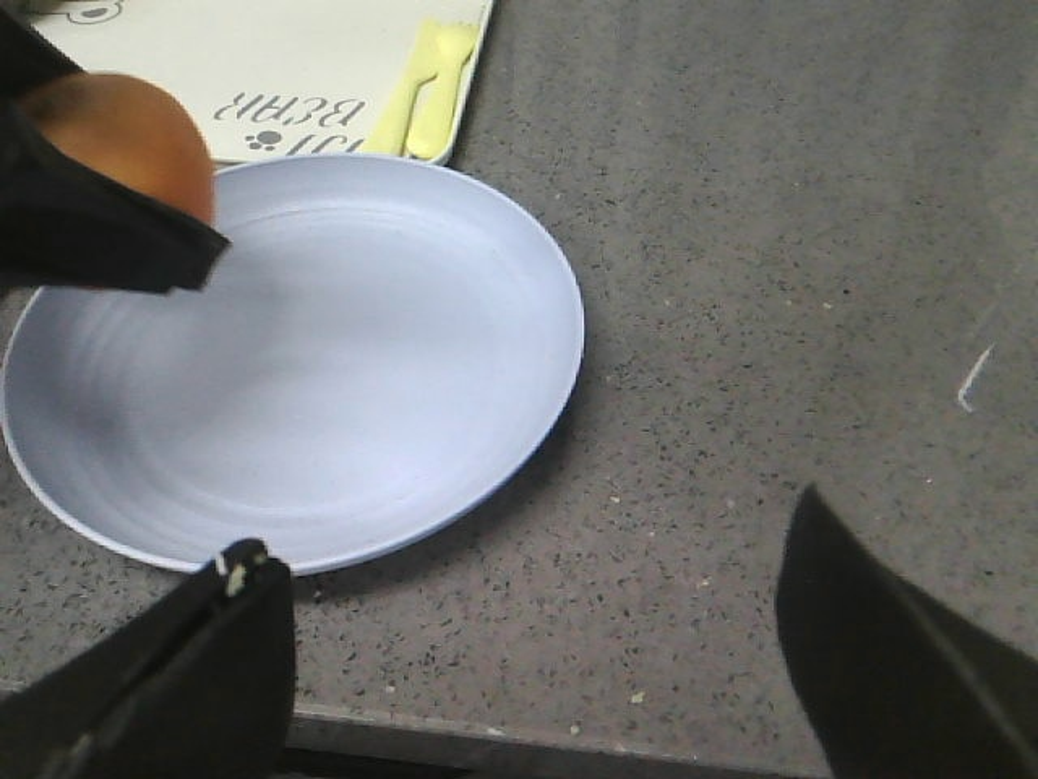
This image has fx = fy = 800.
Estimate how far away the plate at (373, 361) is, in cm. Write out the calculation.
Real size ≈ 22.3 cm
Opposite edges: (67, 522), (533, 218)
Size in the image = √((533 - 67)² + (522 - 218)²) = 556 px
Depth = focal length · real size / size in the image = 800 · 22.3 / 556 = 32.1 cm
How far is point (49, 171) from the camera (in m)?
0.189
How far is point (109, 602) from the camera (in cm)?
28.1
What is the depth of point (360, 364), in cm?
34.7
